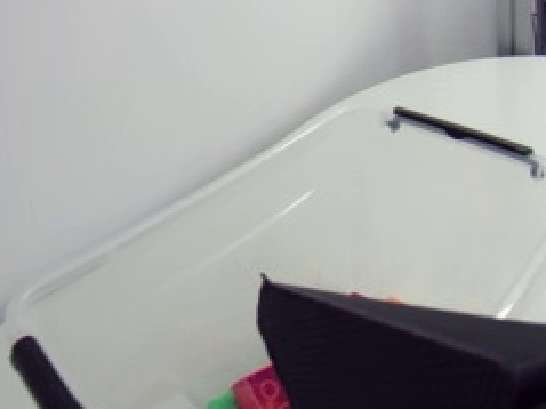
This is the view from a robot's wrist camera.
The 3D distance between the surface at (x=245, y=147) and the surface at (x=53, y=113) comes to 29.0cm.
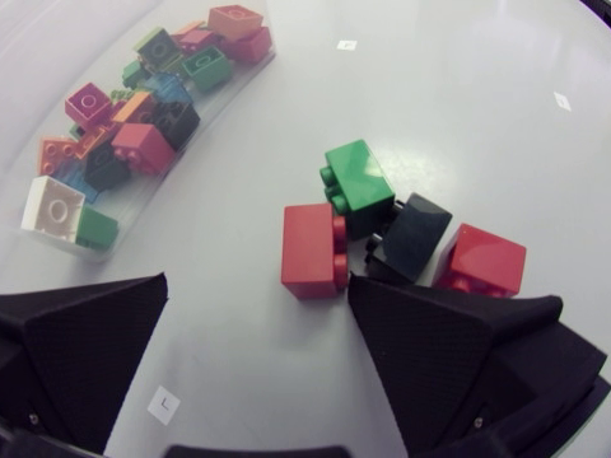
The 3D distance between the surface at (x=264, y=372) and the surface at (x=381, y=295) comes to 6.7cm.
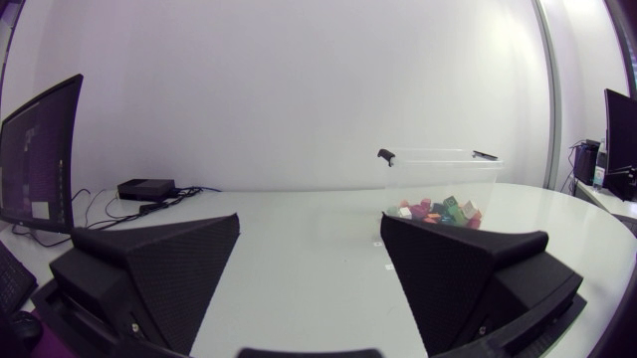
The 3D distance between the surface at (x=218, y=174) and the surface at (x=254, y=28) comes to 55.9cm.
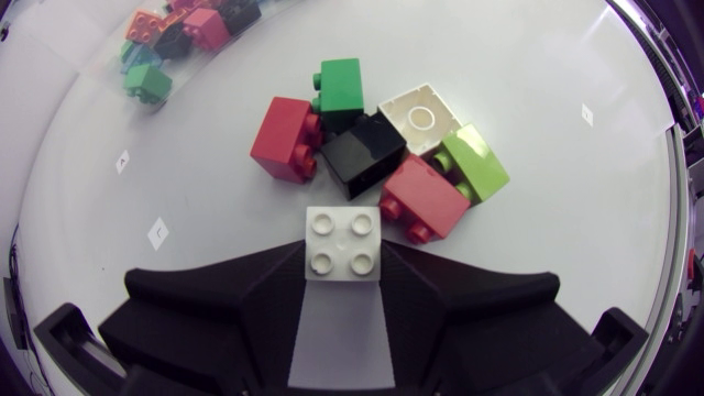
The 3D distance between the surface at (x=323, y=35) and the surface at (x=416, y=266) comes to 16.8cm.
